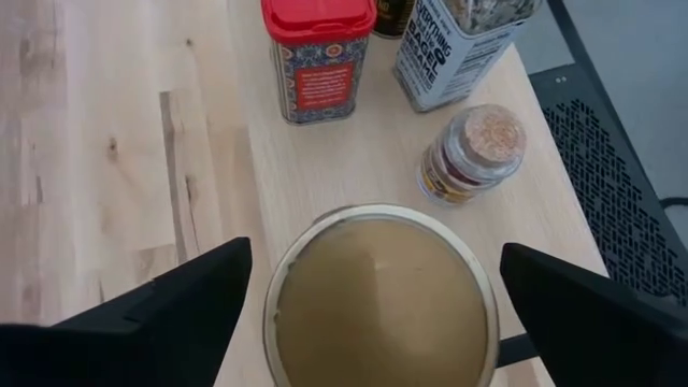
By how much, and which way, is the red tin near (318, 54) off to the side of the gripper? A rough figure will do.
Left 0.02 m
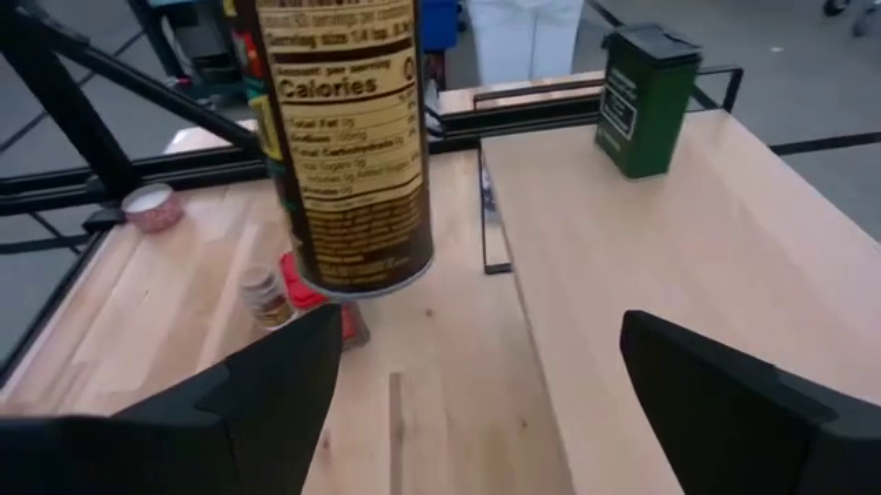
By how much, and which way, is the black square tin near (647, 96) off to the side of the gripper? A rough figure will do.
Right 0.11 m
